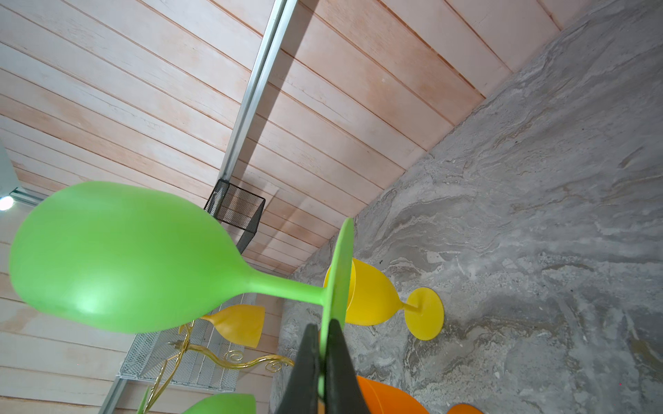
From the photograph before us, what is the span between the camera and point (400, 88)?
0.447 metres

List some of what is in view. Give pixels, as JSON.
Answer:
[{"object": "gold wire rack", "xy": [215, 357]}]

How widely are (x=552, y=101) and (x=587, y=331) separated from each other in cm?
27.2

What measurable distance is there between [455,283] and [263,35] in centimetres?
50.1

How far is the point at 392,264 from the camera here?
48.3 centimetres

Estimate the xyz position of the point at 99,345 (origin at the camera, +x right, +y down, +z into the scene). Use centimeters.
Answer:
(-64.5, 38.9, 68.2)

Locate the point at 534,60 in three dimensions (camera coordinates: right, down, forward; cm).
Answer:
(34.0, -21.0, 36.1)

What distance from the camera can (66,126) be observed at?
594mm

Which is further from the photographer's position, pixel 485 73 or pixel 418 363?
pixel 485 73

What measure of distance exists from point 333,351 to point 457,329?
33.8 cm

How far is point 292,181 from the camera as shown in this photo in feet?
2.161

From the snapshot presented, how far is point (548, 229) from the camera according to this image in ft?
0.900

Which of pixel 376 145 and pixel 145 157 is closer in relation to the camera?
pixel 376 145

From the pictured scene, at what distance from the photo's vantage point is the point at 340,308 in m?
0.107

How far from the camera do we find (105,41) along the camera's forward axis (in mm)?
447

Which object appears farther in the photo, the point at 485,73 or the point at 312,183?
the point at 312,183

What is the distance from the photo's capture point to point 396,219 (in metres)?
0.518

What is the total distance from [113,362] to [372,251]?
81.1cm
